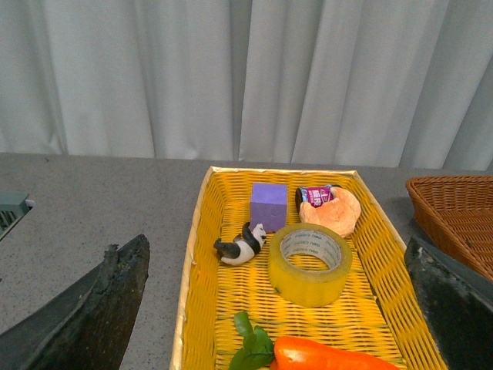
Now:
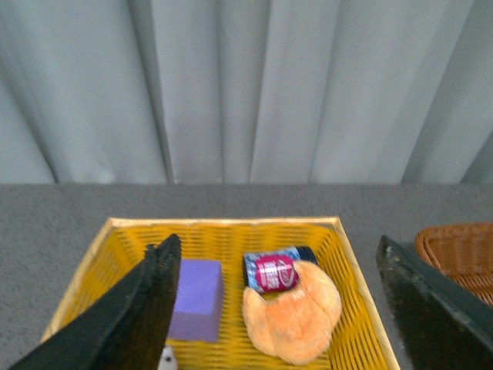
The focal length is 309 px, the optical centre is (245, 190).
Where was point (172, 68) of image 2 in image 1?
[254, 78]
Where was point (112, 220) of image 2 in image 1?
[212, 168]
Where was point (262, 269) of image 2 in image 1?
[310, 193]
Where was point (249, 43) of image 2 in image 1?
[299, 65]
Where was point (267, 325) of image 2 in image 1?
[317, 216]
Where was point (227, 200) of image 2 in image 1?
hidden
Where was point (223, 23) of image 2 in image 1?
[285, 53]
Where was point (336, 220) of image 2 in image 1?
[354, 171]
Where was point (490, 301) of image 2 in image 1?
[454, 223]
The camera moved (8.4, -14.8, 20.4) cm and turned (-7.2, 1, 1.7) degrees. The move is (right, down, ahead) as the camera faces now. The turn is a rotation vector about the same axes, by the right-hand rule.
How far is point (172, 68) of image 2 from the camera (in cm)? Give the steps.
Same point in image 1: (254, 78)
Lens distortion: small
Corrected for the turn = (254, 78) rotated by (7.2, -1, -1.7) degrees = (245, 32)
Shift in x = 245 − 172 = 73 px
Pixels from centre = 245 − 245 = 0 px
Depth = (focal length × move right − pixels from centre × move ahead) ÷ shift = (309 × 8.4 − 0 × 20.4) ÷ 73 = (2595.6 − 0) ÷ 73 = 2595.6 ÷ 73 = 35.6 cm
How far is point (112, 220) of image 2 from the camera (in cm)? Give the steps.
Same point in image 1: (212, 168)
Lens distortion: small
Corrected for the turn = (212, 168) rotated by (7.2, -1, -1.7) degrees = (205, 129)
Shift in x = 205 − 112 = 93 px
Pixels from centre = 205 − 245 = -40 px
Depth = (focal length × move right − pixels from centre × move ahead) ÷ shift = (309 × 8.4 − (-40) × 20.4) ÷ 93 = (2595.6 − (-816)) ÷ 93 = 3411.6 ÷ 93 = 36.7 cm
